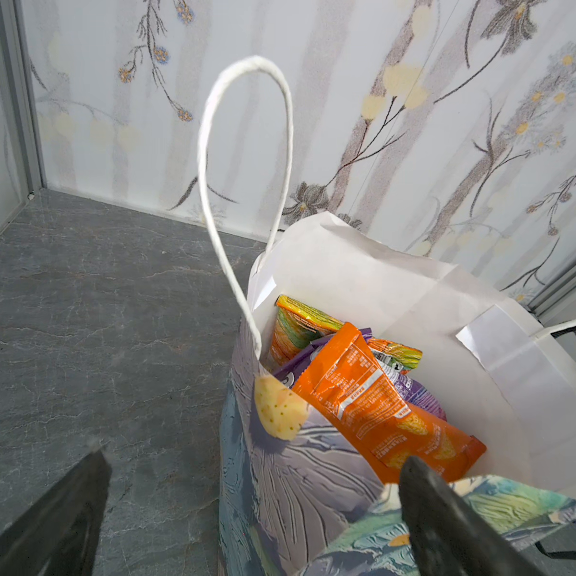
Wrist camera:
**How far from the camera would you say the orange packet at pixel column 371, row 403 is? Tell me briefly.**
That's 0.219 metres.

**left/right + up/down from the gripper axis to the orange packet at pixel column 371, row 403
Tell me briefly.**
It's 0.082 metres to the right and 0.078 metres down.

